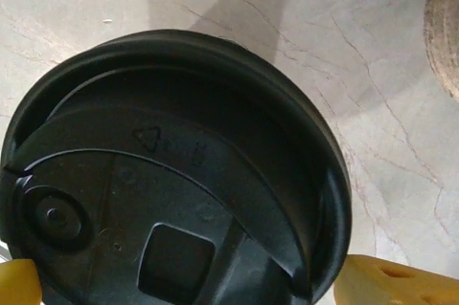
Relative to the gripper's fingertips, the black lid is positioned 3 millimetres left, 31 millimetres up and 6 millimetres back.
